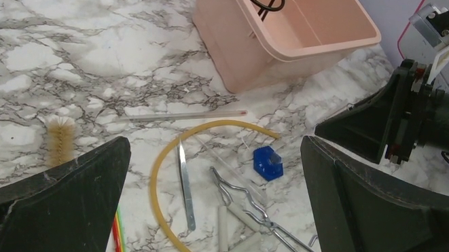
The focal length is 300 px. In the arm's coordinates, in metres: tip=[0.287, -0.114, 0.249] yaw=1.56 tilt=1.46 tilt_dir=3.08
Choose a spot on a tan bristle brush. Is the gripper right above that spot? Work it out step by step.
Tan bristle brush: at (61, 128)
Where the gripper would land: (126, 226)
Error right in the image ≈ -0.091 m
Error up in the image ≈ 0.092 m
Image right, in the arm's axes = (cos(yaw), sin(yaw)) = (cos(1.56), sin(1.56)) = (0.011, 1.000)
Image up, in the arm's axes = (-sin(yaw), cos(yaw)) = (-1.000, 0.011)
Move = error right * image right + error up * image up = -0.091 * (0.011, 1.000) + 0.092 * (-1.000, 0.011) = (-0.093, -0.090) m
Target = tip + move = (0.287, -0.114) + (-0.093, -0.090) = (0.194, -0.204) m
Length of the move = sqrt((-0.093)^2 + (-0.090)^2) = 0.129 m
Lined up (within 0.02 m)? 0.129 >= 0.02, so no
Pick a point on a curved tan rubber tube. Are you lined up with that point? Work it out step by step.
Curved tan rubber tube: at (227, 122)
Where the gripper would land: (126, 226)
Error right in the image ≈ 0.119 m
Error up in the image ≈ 0.159 m
Image right, in the arm's axes = (cos(yaw), sin(yaw)) = (cos(1.56), sin(1.56)) = (0.011, 1.000)
Image up, in the arm's axes = (-sin(yaw), cos(yaw)) = (-1.000, 0.011)
Move = error right * image right + error up * image up = 0.119 * (0.011, 1.000) + 0.159 * (-1.000, 0.011) = (-0.158, 0.121) m
Target = tip + move = (0.287, -0.114) + (-0.158, 0.121) = (0.129, 0.007) m
Length of the move = sqrt((-0.158)^2 + 0.121^2) = 0.199 m
Lined up (within 0.02 m)? 0.199 >= 0.02, so no
